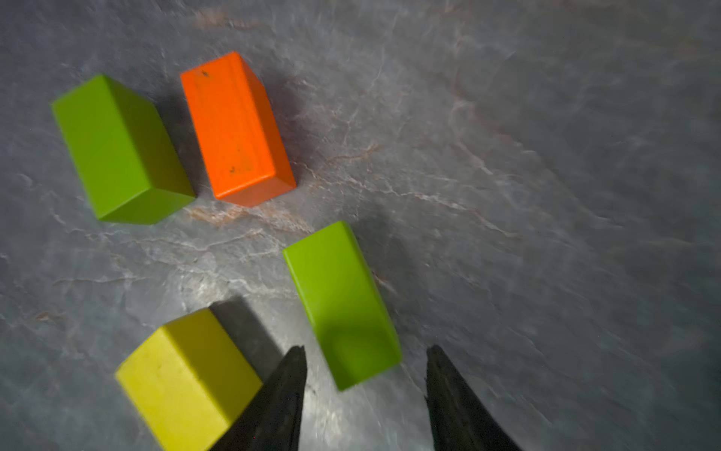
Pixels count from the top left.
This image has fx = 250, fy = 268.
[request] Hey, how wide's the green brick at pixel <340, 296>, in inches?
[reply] 1.2 in
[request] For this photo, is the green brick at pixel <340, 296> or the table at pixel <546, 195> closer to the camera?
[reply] the green brick
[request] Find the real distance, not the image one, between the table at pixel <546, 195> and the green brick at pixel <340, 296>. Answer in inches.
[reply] 4.6 in
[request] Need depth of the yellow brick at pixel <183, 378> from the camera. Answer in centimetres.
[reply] 10.8 cm
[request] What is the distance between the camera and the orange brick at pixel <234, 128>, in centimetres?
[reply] 11.3 cm
